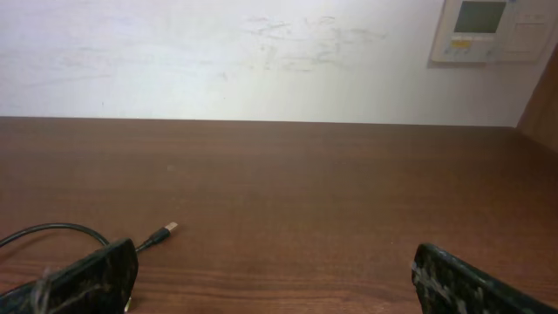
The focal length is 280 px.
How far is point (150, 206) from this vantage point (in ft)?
1.216

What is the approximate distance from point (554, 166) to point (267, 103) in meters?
0.529

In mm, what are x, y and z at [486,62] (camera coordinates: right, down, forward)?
(417, -186, 557)

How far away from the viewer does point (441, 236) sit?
1.096ft

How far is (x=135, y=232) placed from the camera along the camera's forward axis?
0.328 meters

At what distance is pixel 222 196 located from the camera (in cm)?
39.1

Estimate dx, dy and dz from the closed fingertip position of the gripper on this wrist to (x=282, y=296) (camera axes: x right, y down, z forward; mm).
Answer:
(6, 97, 168)

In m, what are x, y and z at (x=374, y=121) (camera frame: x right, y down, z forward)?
(0.216, -0.076, 0.624)

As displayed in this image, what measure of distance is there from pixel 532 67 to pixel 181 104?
0.720 metres

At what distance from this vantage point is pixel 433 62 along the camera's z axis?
1.831 ft

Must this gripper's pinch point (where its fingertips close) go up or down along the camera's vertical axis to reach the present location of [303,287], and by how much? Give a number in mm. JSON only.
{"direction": "down", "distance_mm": 92}

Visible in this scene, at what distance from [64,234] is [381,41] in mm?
584

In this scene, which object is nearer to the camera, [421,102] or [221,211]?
[221,211]

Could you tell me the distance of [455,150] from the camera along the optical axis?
0.528 metres

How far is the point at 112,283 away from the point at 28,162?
0.517 m

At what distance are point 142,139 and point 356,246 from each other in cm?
43.0

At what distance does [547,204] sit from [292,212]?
0.360 metres

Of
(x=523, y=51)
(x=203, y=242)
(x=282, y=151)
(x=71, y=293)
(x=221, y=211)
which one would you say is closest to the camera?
(x=71, y=293)

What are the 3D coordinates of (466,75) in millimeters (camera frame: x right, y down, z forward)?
(388, -164, 571)

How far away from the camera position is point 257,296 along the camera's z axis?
263mm

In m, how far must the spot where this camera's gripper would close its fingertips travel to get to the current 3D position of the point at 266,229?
0.250

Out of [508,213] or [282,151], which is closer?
[508,213]

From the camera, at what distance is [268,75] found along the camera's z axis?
0.573m

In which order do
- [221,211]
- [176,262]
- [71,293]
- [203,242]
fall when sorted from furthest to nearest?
[221,211] → [203,242] → [176,262] → [71,293]

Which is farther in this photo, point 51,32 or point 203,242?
point 51,32

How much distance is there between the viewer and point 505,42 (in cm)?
53.7

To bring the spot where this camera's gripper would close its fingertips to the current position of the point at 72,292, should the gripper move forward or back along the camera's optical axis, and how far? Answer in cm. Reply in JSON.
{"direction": "back", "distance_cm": 2.9}
